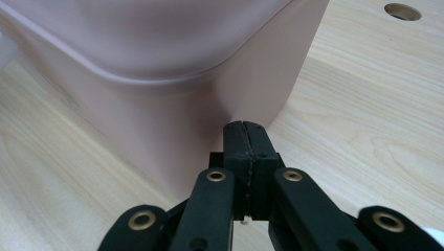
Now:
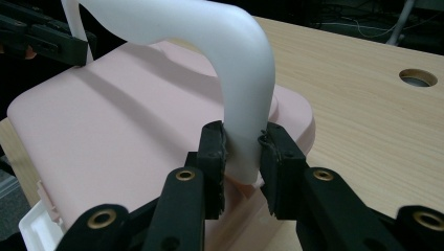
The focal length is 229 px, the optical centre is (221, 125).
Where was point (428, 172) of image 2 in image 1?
[420, 100]
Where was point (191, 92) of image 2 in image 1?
out of view
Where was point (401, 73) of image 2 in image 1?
[385, 8]
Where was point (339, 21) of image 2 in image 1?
out of view
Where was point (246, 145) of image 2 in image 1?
moved
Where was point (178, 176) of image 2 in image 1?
on the gripper
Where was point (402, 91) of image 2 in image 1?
[388, 23]
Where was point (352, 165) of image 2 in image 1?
[342, 93]
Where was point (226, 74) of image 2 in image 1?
moved
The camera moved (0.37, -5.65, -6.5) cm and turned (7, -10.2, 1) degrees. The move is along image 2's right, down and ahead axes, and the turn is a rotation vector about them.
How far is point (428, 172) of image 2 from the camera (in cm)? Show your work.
Match in image 1: (420, 100)
Lens distortion: small
Corrected for the turn = (420, 100) rotated by (-7, 10.2, -1) degrees = (503, 121)
Parallax in x = 503 − 428 = 75 px
Pixels from centre = 503 − 221 = 282 px
Depth = (focal length × move right − pixels from centre × move ahead) / parallax = (229 × 0.37 − 282 × (-6.5)) / 75 = (84.73 − (-1833)) / 75 = 1917.73 / 75 = 25.6 cm
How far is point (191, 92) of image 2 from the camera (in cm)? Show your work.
Match in image 1: out of view, so can't triangulate
Depth ≈ 16.9 cm
